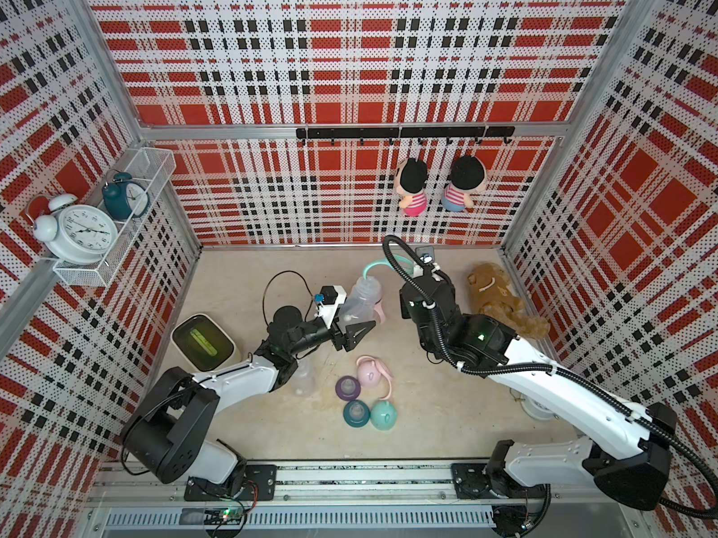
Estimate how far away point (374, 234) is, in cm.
127.9
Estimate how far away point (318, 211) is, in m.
1.19
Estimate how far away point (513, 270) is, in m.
1.23
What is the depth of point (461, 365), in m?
0.46
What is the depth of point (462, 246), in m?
1.28
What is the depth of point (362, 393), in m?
0.88
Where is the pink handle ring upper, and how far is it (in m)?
(384, 368), 0.920 m
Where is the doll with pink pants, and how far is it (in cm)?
(412, 174), 95.2 cm
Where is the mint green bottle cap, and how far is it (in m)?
(383, 415), 0.810 m
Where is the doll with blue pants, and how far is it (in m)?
(468, 172), 0.939 m
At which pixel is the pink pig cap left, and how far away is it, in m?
(368, 373), 0.874 m
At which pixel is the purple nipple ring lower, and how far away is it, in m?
(347, 387), 0.879 m
